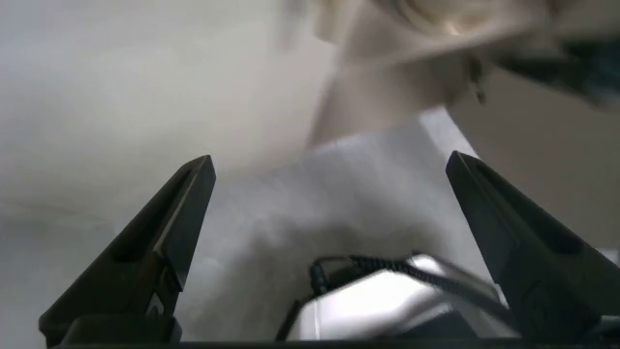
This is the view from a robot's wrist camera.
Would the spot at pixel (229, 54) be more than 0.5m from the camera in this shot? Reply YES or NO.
NO
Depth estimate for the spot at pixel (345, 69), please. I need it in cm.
Maybe 44.7cm.
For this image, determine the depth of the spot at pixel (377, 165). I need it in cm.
84.8cm.
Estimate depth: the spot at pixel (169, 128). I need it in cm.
Somewhere near 36.3cm.
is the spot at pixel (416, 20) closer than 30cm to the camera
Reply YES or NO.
NO
